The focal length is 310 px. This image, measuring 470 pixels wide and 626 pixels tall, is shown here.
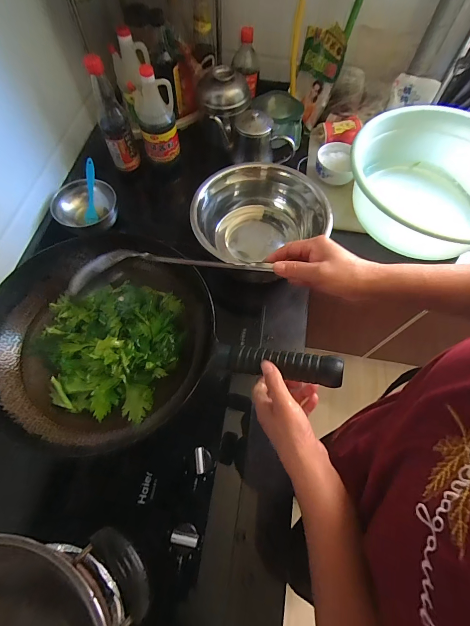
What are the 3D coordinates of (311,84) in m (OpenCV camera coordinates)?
(0.208, -0.617, 0.824)

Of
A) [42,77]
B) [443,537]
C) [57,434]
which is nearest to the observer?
[443,537]

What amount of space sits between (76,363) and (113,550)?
0.25m

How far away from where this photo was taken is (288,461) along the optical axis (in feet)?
1.02

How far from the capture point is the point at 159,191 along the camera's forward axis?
33.34 inches

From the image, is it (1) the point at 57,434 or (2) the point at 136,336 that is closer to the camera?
(1) the point at 57,434

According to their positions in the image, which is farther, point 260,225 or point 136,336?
point 260,225

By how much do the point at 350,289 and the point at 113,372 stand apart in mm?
354

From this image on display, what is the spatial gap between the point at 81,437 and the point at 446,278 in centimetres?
48.5

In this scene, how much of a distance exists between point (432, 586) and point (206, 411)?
1.862 feet

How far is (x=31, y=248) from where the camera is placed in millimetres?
662

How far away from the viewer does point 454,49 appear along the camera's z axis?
783 millimetres

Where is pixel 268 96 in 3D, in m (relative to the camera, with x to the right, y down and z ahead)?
(0.088, -0.575, 0.809)

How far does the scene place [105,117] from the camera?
0.66 m

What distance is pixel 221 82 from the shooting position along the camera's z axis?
0.74 meters

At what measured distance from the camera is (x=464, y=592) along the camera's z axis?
0.14m

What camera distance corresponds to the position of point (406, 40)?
0.72 meters

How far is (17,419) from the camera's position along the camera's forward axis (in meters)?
0.41

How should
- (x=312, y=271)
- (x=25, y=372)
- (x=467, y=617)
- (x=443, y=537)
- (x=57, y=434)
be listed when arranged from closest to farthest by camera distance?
(x=467, y=617), (x=443, y=537), (x=312, y=271), (x=57, y=434), (x=25, y=372)

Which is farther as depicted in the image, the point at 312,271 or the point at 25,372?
the point at 25,372

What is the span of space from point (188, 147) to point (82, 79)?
0.879ft

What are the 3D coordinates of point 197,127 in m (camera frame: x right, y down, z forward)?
(-0.096, -0.479, 0.786)

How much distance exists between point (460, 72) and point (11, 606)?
1298 mm
